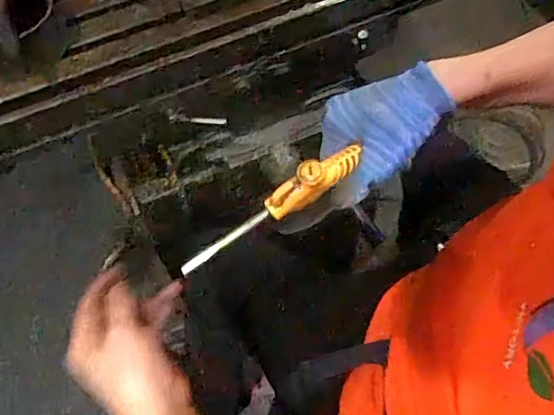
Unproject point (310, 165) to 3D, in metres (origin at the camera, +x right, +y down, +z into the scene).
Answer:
(0.024, -0.031, 0.373)

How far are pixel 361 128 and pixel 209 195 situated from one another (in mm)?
393

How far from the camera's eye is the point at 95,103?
55.9cm

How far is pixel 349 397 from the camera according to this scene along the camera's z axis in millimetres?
489

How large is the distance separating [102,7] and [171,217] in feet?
0.96

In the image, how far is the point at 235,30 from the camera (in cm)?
58.3

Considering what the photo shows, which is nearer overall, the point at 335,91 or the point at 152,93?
the point at 152,93

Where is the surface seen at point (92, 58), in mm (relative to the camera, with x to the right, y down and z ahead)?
(-205, -166, 563)

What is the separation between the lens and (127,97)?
0.57 meters

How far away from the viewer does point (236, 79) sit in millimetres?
621

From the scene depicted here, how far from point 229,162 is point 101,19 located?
235mm

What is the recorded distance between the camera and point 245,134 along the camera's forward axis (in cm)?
70.0

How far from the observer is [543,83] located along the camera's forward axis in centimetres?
40.3

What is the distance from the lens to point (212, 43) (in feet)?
1.88

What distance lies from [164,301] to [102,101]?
0.860ft

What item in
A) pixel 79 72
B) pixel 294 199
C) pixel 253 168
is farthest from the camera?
pixel 253 168

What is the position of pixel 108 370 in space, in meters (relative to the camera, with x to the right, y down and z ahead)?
(-0.122, 0.118, 0.366)

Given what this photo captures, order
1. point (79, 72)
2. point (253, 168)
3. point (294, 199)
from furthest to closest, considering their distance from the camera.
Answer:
point (253, 168) → point (79, 72) → point (294, 199)

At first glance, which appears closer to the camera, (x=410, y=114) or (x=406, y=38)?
(x=410, y=114)

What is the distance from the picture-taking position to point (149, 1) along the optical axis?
0.60m

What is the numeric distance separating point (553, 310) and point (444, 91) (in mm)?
225

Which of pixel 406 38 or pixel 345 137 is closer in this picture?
pixel 345 137

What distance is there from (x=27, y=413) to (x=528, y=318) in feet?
4.24
